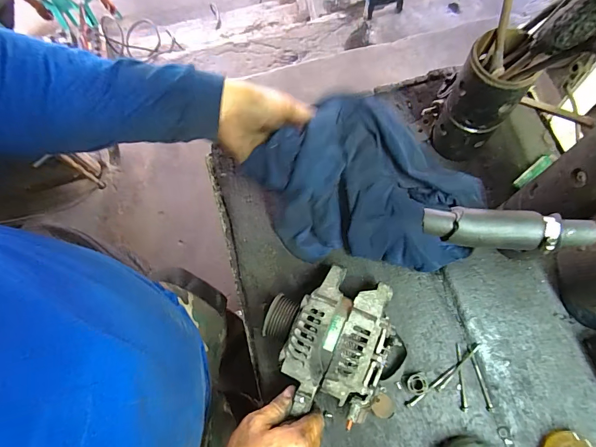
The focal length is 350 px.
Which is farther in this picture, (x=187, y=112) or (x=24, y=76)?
(x=187, y=112)

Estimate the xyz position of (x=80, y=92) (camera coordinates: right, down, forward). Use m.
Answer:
(-0.196, -0.118, 0.345)

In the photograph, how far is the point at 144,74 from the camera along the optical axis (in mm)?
374

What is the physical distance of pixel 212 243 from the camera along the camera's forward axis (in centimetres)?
142.6

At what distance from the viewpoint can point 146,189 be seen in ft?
5.04

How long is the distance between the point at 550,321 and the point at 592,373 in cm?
7.8

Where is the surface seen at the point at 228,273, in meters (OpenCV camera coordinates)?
(-0.266, 0.199, 1.391)

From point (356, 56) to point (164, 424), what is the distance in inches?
72.62

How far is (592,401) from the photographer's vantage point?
0.41 metres

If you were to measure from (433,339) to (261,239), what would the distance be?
286mm

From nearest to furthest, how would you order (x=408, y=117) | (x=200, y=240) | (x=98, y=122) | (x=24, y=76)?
(x=24, y=76)
(x=98, y=122)
(x=408, y=117)
(x=200, y=240)

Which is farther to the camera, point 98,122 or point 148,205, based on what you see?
point 148,205

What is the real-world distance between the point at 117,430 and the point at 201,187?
51.48 inches

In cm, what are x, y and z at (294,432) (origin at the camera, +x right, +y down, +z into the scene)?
(-0.3, 21.3, 35.1)

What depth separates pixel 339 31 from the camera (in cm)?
205.4

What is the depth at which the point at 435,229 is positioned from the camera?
0.892ft

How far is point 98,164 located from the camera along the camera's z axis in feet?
4.98

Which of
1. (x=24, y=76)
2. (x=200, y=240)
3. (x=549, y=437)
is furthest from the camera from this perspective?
(x=200, y=240)

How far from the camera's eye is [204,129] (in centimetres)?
40.4

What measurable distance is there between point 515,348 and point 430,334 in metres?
0.11

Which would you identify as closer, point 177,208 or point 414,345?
point 414,345

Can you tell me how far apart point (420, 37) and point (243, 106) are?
5.394 feet

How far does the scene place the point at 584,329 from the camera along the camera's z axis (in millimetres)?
438
